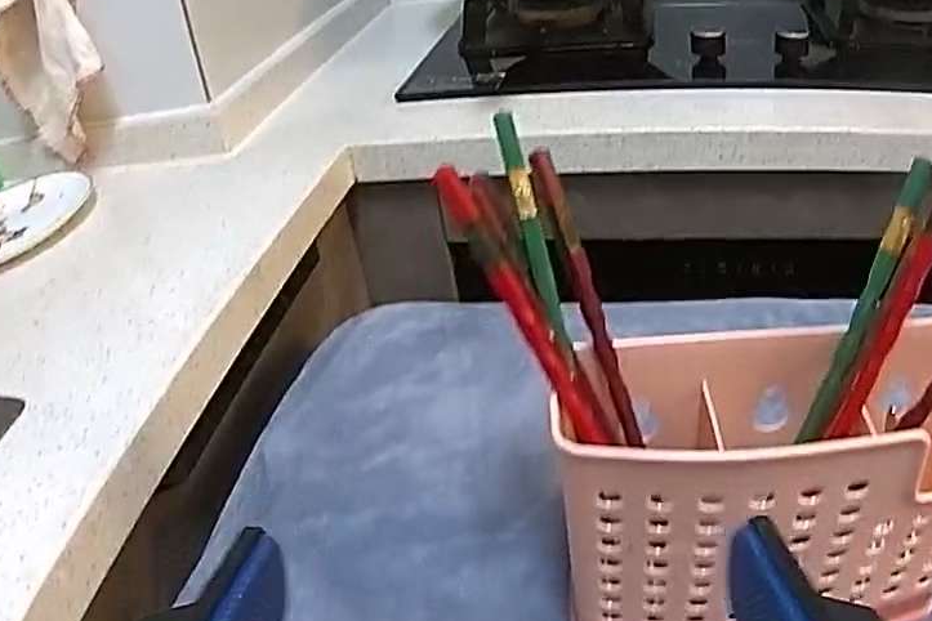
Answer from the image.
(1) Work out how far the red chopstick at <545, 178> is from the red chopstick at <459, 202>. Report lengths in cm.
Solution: 4
